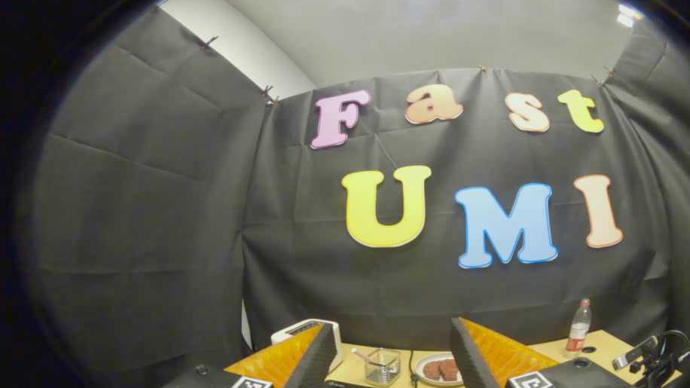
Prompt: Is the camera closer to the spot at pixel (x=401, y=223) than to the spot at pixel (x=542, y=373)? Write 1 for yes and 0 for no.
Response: 0

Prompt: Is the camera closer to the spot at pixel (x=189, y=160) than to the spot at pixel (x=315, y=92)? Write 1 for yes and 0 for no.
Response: 1

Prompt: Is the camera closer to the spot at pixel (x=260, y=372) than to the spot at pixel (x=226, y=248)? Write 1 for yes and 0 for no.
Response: 1

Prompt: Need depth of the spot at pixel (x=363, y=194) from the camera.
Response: 97.9 centimetres

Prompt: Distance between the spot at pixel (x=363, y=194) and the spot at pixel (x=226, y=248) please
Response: 66.6 centimetres

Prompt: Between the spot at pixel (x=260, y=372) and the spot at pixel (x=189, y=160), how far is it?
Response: 103.1 centimetres

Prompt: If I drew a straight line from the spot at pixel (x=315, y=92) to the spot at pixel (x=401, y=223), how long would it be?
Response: 104.2 centimetres

